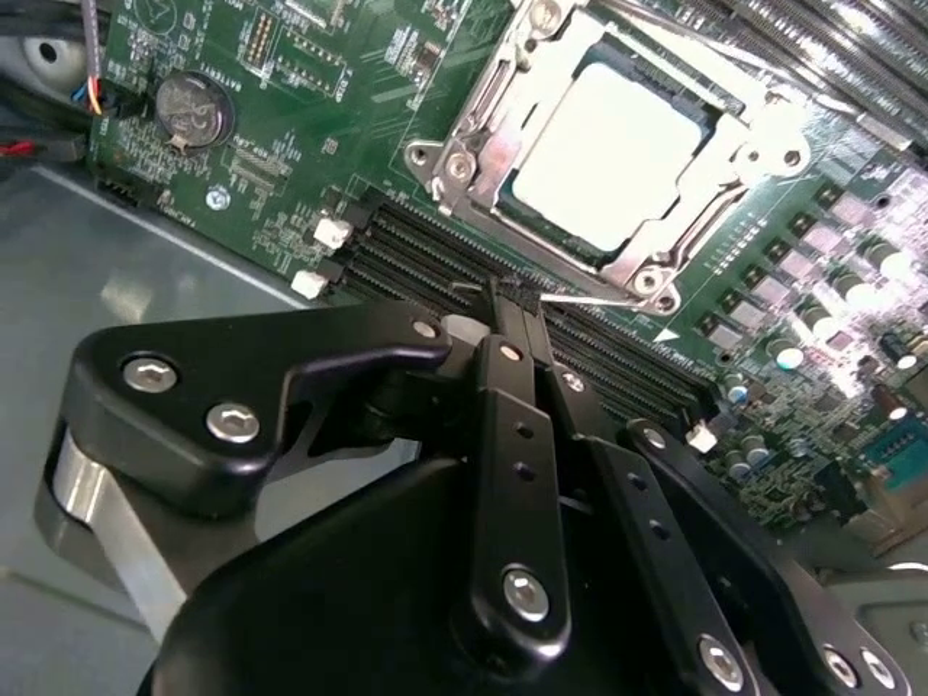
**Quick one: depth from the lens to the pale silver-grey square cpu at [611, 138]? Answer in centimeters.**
Approx. 16.0 cm.

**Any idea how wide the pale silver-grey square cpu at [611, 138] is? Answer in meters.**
Approx. 0.043 m.

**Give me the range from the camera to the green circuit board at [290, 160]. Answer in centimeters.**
Approx. 18.1 cm.

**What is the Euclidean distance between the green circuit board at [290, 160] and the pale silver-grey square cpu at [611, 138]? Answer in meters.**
Approx. 0.098 m.

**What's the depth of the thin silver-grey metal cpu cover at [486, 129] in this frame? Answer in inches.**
Approx. 6.5 in.

